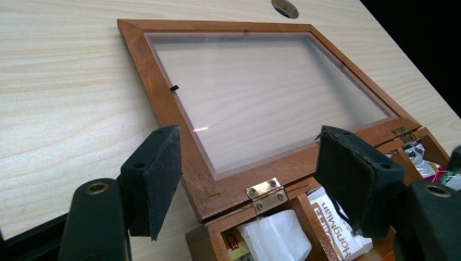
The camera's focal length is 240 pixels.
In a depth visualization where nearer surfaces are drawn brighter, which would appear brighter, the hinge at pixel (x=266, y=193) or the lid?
the hinge

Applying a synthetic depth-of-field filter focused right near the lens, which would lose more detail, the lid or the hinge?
the lid

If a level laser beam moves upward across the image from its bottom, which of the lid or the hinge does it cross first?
the hinge

